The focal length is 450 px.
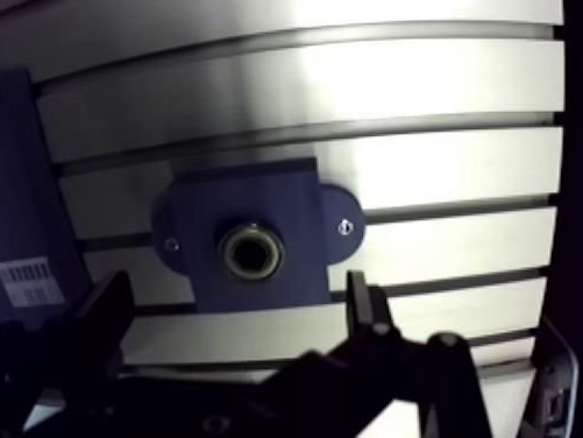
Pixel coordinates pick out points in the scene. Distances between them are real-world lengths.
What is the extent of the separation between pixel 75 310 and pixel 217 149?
12.6 cm

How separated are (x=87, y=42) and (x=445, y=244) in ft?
0.76

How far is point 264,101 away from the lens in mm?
221

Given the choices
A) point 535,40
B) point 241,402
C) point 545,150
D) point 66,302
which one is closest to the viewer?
point 241,402

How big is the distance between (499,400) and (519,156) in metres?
0.18

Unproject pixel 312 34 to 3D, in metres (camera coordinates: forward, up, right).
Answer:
(0.212, 0.093, 0.010)

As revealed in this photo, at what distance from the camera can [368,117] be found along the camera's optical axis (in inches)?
8.73

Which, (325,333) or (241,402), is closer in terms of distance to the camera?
(241,402)

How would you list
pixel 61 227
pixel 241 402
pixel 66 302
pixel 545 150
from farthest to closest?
pixel 66 302 → pixel 61 227 → pixel 545 150 → pixel 241 402

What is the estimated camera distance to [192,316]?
275 millimetres

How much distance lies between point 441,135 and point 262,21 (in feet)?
0.36

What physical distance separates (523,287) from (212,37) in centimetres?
23.8

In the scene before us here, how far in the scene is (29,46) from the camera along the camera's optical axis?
0.686ft

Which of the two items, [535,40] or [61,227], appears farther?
[61,227]

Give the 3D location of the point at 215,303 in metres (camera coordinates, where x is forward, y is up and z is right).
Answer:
(0.239, -0.046, -0.042)

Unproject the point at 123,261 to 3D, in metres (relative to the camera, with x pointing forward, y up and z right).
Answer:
(0.262, -0.026, -0.104)

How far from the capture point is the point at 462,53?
0.21m

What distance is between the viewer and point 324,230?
0.726ft

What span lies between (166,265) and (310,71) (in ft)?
0.43

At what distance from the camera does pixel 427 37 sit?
20.6 cm

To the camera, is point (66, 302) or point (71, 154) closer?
point (71, 154)

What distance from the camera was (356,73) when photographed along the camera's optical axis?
214mm

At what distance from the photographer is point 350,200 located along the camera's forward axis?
232 mm
